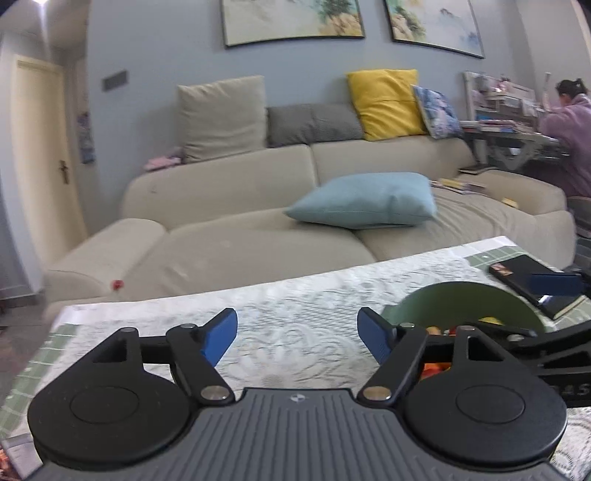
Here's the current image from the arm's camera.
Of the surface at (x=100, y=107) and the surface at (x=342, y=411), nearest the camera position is the surface at (x=342, y=411).
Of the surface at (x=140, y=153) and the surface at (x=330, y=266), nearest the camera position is the surface at (x=330, y=266).
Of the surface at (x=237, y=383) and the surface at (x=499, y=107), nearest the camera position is the surface at (x=237, y=383).
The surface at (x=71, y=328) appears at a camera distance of 0.46 m.
